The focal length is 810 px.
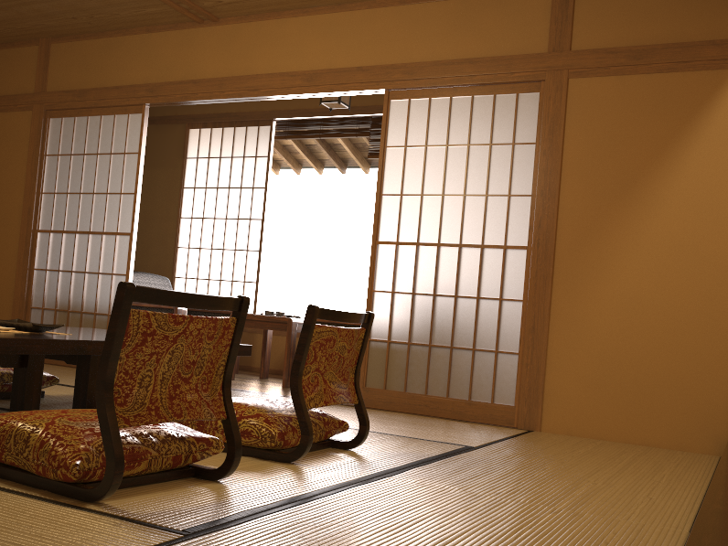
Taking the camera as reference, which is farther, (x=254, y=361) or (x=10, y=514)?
(x=254, y=361)

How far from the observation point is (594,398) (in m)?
4.27

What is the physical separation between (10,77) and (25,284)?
1.69 meters

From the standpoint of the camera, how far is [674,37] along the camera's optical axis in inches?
169

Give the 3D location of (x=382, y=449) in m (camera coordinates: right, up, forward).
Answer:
(0.08, -0.71, 3.24)

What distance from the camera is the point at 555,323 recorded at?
4402mm

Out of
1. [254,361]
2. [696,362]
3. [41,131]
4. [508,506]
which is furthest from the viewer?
[254,361]

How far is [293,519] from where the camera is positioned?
1.96 metres

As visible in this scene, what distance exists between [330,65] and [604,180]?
1.89m

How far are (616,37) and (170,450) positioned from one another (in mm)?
3366

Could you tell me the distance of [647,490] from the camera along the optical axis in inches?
112

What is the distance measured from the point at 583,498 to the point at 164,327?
1.43 metres

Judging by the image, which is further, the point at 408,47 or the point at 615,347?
the point at 408,47

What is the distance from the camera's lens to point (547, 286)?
14.5 ft

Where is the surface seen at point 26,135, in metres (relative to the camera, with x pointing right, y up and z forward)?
(-2.63, 1.07, 6.33)

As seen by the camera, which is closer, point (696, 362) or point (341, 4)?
point (696, 362)

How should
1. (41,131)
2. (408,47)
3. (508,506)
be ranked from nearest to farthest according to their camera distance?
(508,506) < (408,47) < (41,131)

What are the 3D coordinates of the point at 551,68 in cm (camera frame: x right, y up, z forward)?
(104, 113, 453)

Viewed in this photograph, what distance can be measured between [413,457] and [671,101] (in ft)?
7.94

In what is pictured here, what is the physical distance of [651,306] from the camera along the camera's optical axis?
13.8 feet

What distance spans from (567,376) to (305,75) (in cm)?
250

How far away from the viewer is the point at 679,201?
4.19 metres

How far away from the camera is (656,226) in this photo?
13.9 feet
